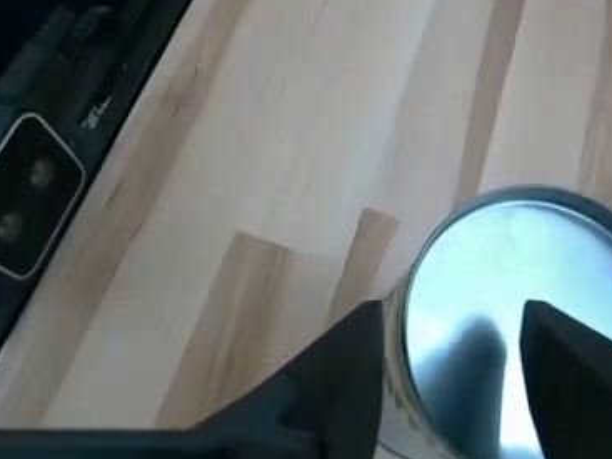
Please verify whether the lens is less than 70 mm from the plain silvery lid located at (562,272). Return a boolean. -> false
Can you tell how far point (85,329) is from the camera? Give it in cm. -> 20.1 cm
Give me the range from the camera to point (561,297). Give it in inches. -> 4.2 in
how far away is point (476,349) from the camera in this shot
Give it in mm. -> 104 mm
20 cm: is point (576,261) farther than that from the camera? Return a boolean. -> false
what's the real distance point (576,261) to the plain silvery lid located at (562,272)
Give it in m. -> 0.005 m
